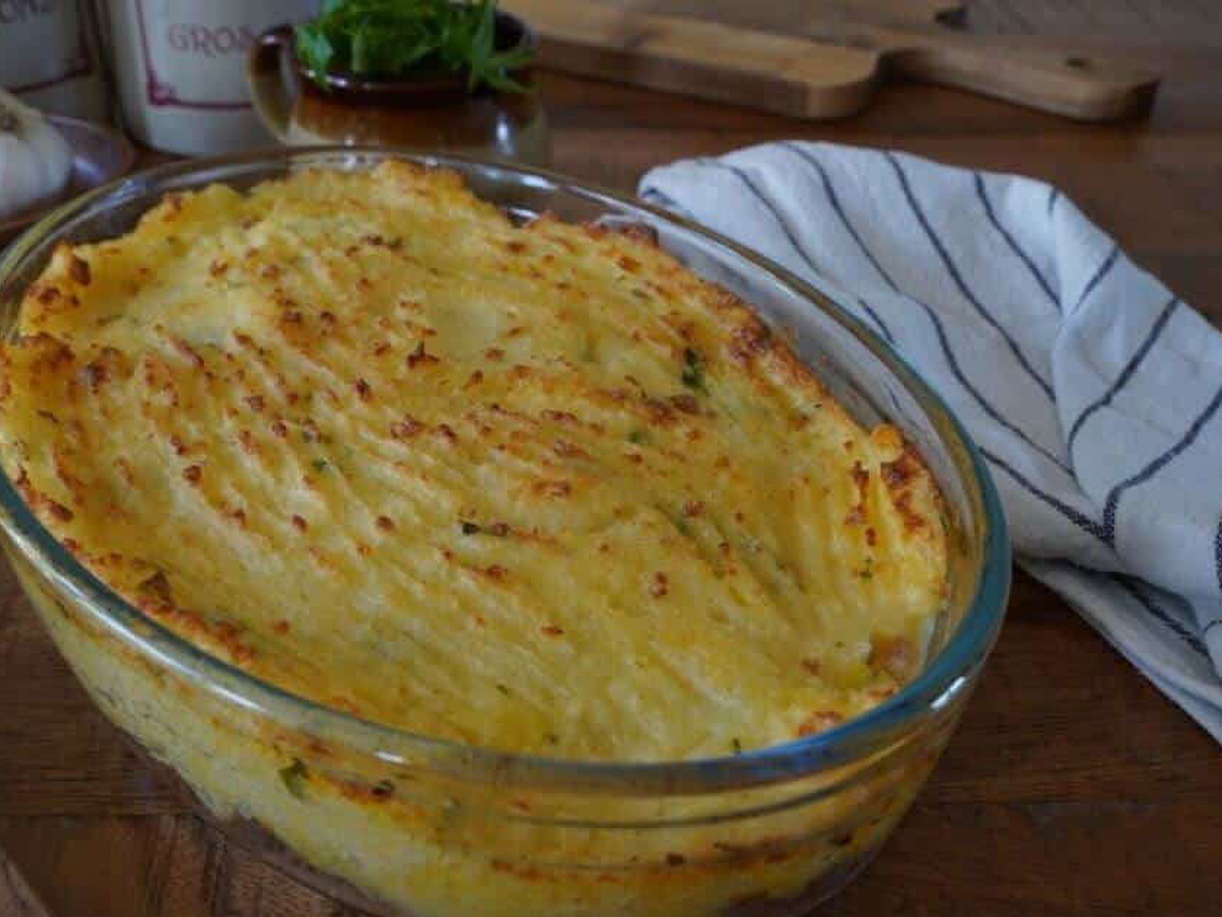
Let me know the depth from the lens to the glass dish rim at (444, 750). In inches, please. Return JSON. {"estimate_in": 17.6}
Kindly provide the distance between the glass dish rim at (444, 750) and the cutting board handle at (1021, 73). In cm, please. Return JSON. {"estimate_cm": 56.5}
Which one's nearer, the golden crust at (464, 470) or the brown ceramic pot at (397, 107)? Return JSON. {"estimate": "golden crust"}
